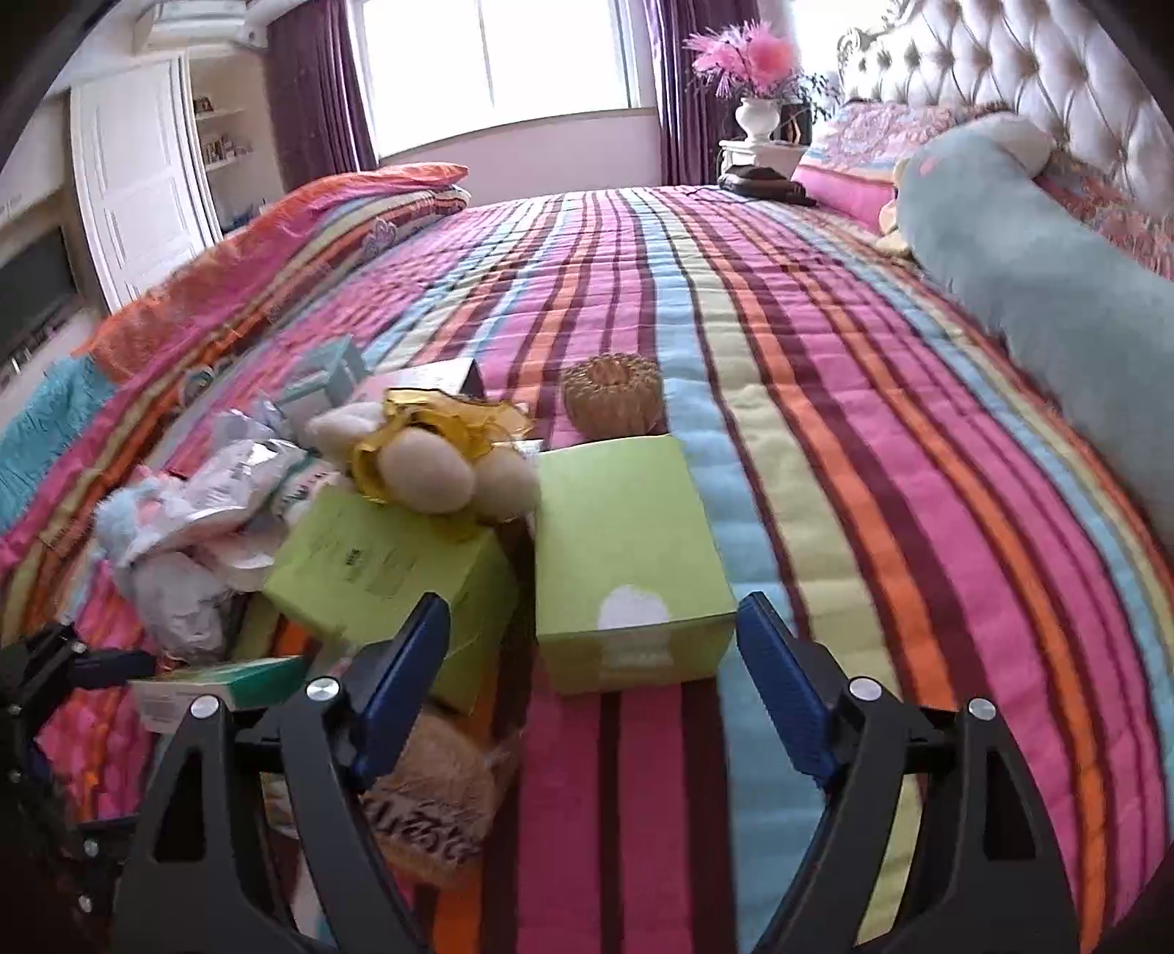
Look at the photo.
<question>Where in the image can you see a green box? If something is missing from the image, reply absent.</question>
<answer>[624, 544]</answer>
